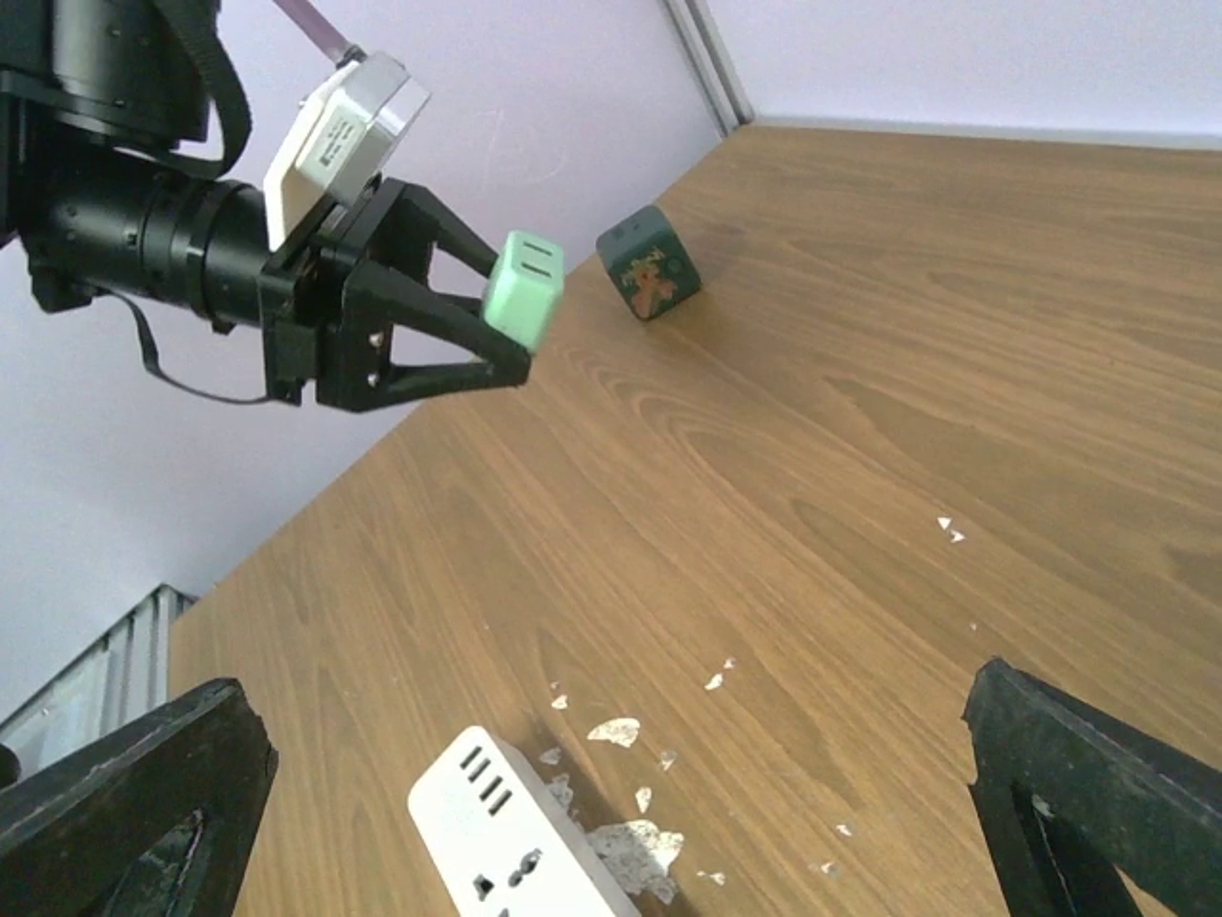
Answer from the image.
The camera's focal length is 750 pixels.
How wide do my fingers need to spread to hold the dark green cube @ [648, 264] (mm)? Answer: It measures about 55 mm.
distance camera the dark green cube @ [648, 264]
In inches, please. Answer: Roughly 21.1 in from the viewpoint.
